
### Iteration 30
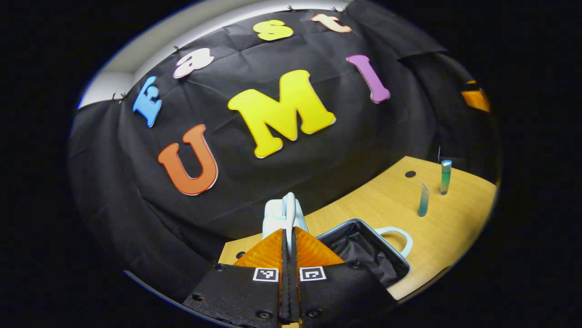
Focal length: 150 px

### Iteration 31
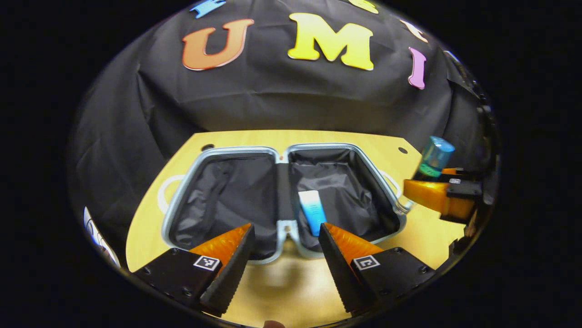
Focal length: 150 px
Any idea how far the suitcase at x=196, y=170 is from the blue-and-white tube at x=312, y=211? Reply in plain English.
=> Just about 27.4 centimetres.
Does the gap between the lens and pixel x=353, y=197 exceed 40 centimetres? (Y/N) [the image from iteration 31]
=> N
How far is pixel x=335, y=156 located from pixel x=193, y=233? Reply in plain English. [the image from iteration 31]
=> I get 41.1 centimetres.
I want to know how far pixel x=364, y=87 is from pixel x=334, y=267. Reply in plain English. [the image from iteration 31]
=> The distance is about 63.3 centimetres.
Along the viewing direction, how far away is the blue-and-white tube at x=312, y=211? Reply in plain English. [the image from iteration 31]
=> 26.9 centimetres or so.
